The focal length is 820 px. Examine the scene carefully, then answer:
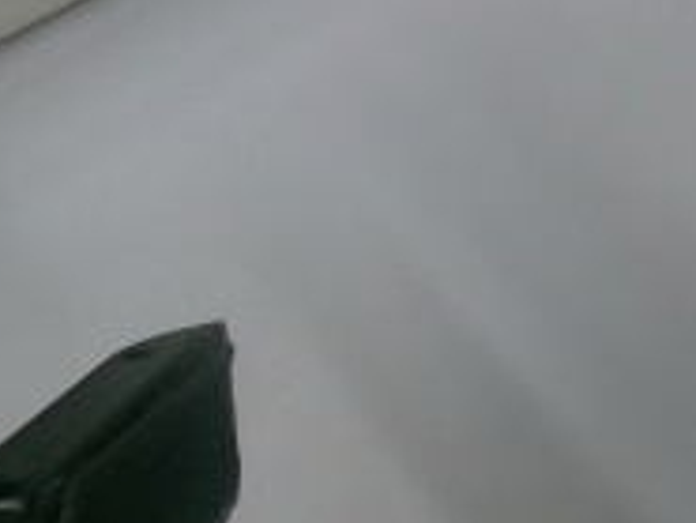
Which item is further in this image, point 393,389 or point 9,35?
point 9,35

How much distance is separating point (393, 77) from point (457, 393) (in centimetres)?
11.5

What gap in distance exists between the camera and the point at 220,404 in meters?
0.08

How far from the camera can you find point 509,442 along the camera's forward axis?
222 millimetres

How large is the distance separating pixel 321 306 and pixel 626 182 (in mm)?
103

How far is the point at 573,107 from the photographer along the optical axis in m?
0.27

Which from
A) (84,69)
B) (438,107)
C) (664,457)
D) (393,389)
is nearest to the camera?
(664,457)

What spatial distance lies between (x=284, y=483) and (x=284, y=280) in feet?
0.20

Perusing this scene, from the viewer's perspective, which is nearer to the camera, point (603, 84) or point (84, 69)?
point (603, 84)

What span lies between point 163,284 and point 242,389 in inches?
1.73

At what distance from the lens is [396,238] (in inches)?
10.13

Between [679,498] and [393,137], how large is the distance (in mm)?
145

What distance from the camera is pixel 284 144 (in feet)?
0.92

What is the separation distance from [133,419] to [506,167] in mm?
211

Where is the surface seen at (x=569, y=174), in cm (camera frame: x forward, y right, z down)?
(25.7, 7.1, -2.8)

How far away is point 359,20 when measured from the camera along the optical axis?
0.30 metres

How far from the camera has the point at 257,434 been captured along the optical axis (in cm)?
23.6

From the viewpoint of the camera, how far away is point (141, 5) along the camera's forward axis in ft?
1.04

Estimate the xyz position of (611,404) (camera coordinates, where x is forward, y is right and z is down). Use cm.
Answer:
(22.2, 7.4, 4.0)

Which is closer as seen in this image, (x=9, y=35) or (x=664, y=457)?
(x=664, y=457)

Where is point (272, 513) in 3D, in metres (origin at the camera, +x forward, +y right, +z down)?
(0.226, -0.020, 0.069)

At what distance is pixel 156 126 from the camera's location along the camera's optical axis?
0.29 metres

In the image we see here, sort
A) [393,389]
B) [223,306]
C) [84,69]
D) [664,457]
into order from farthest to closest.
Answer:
1. [84,69]
2. [223,306]
3. [393,389]
4. [664,457]
